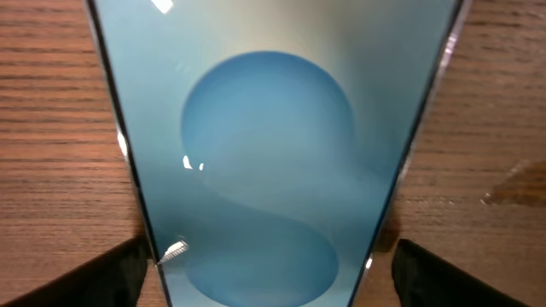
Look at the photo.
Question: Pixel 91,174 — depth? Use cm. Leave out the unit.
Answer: 8.1

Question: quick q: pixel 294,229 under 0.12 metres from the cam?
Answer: yes

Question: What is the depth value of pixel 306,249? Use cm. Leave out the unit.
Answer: 9.4

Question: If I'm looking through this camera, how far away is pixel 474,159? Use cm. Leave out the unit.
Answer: 8.0

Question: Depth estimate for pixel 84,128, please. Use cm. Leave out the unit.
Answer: 7.3

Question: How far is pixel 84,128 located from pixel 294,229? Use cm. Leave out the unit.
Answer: 6.7

